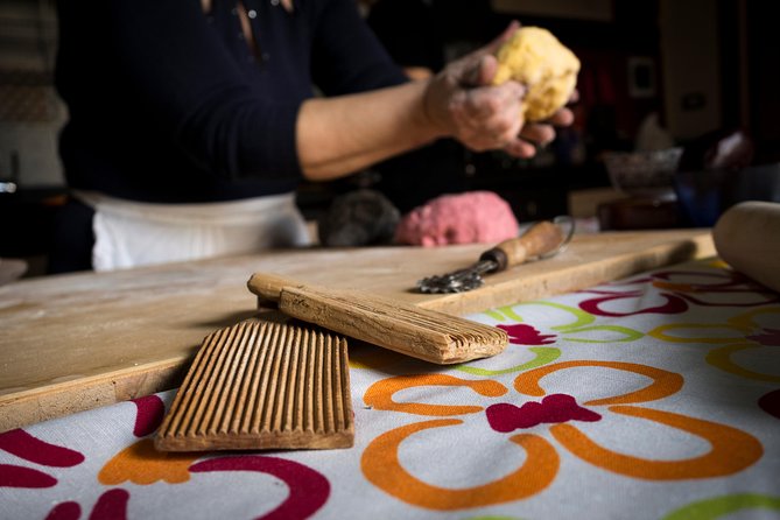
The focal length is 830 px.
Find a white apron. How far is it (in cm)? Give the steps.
Pixel: (188, 229)
Edges: (95, 233), (304, 224)
Size in pixels = √((304 - 95)² + (233 - 224)²) = 209 px
Actual size ≈ 28.7 cm
Distance = focal length × actual size / size in pixels = 830 × 28.7 / 209 = 114.0 cm
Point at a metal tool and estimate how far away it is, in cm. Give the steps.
Pixel: (505, 257)
Edges: (420, 292), (574, 225)
Size in pixels = √((574 - 420)² + (292 - 225)²) = 168 px
Actual size ≈ 14.8 cm
Distance = focal length × actual size / size in pixels = 830 × 14.8 / 168 = 73.1 cm
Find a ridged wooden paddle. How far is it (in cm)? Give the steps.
Pixel: (383, 320)
Edges: (247, 285), (501, 350)
Size in pixels = √((501 - 247)² + (350 - 285)²) = 262 px
Actual size ≈ 17.2 cm
Distance = focal length × actual size / size in pixels = 830 × 17.2 / 262 = 54.5 cm
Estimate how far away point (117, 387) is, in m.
0.542
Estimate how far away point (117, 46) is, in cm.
92.9
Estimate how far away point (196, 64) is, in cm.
92.6
